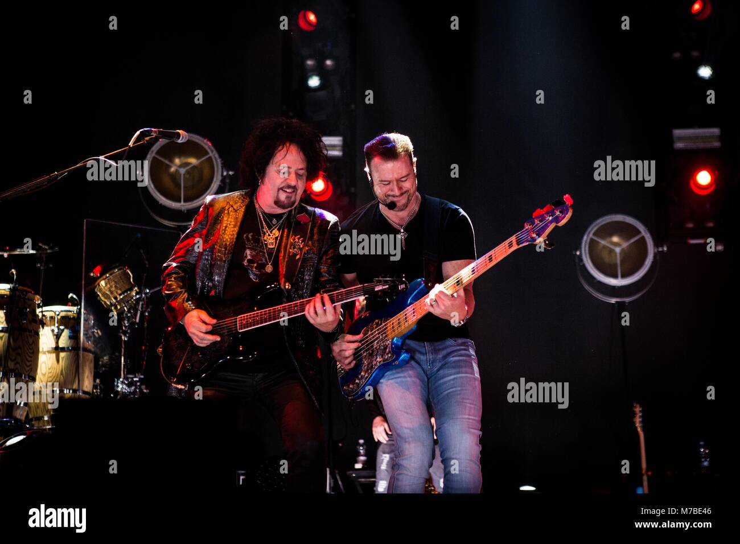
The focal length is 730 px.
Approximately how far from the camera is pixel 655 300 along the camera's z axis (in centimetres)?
628

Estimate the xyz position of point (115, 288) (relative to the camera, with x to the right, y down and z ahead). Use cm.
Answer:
(-204, 13, 582)

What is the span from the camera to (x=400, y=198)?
13.4ft

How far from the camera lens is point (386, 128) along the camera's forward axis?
6098mm

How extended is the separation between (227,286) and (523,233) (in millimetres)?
1669

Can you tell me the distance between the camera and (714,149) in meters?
5.57

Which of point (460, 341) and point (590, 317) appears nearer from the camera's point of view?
point (460, 341)

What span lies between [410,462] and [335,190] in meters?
2.65

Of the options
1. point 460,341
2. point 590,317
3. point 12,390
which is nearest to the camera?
point 460,341

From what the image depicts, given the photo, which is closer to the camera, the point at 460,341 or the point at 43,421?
the point at 460,341

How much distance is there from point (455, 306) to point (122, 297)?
3233 mm

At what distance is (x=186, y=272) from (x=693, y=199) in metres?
3.82

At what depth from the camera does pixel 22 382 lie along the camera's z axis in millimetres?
5332

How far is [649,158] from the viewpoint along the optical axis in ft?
19.4

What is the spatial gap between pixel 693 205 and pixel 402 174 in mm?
2712

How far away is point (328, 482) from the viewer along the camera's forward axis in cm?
544

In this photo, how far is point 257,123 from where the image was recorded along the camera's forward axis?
14.9ft

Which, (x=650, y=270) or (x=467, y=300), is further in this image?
(x=650, y=270)

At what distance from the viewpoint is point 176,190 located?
5.73m

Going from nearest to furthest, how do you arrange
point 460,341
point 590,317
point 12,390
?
point 460,341
point 12,390
point 590,317

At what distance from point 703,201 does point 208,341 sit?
388cm

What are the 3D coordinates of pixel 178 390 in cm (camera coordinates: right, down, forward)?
(-102, 63, 388)

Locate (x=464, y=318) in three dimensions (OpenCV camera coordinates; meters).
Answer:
(0.49, 0.24, 3.77)
